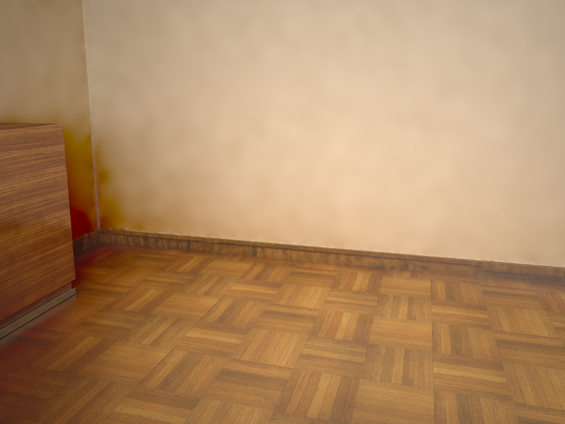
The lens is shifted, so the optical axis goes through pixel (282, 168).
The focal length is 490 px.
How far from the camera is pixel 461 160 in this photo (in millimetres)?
2683

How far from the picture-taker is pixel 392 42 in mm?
2683

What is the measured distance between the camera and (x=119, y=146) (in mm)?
3266

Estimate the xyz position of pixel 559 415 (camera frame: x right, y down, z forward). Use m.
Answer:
(0.91, 0.81, 1.60)

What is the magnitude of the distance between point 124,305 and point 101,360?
0.50 m

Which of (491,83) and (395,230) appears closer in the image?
(491,83)

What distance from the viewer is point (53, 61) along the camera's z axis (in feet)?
9.64

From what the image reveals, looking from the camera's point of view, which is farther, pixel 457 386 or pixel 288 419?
pixel 457 386

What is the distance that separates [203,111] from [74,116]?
0.85m

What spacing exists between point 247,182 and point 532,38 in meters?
1.77

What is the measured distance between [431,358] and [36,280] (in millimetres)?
1797

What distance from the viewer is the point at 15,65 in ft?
8.75

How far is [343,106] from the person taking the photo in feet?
9.23

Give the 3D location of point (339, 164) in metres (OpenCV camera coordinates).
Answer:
(0.33, -0.02, 2.88)

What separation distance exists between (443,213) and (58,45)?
2500 mm

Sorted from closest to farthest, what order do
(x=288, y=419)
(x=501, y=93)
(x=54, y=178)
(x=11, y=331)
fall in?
(x=288, y=419) → (x=11, y=331) → (x=54, y=178) → (x=501, y=93)

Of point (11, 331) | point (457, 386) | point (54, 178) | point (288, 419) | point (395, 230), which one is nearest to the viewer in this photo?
point (288, 419)

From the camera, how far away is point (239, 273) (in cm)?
284

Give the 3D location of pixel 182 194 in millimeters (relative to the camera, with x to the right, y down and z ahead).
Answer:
(-656, 174, 3195)

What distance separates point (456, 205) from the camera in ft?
8.95

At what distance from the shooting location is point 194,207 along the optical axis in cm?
319

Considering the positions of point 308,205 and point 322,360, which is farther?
point 308,205

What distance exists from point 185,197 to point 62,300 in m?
0.99
